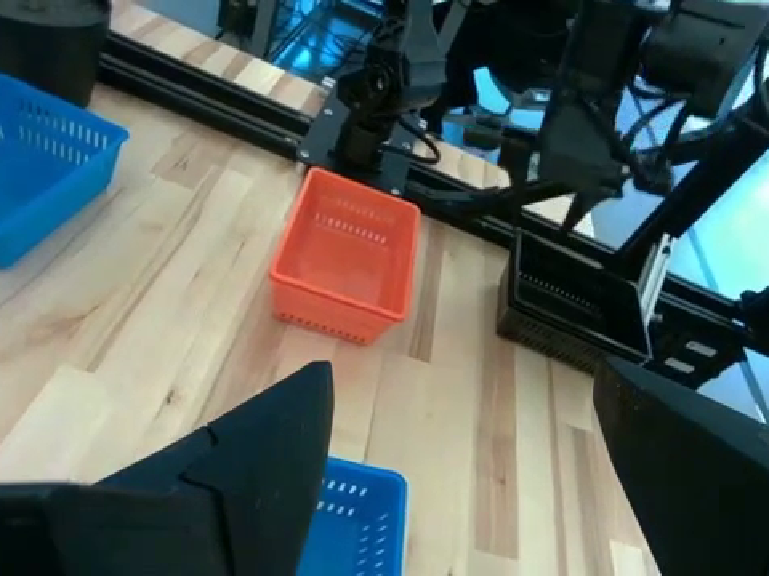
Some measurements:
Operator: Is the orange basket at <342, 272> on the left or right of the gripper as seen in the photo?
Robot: left
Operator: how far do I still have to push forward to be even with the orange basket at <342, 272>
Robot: around 38.9 cm
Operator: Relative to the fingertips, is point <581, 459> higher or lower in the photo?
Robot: lower
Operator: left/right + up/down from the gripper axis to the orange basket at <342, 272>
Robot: 8.5 cm to the left / 9.9 cm down
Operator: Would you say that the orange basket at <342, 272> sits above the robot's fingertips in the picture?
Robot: yes
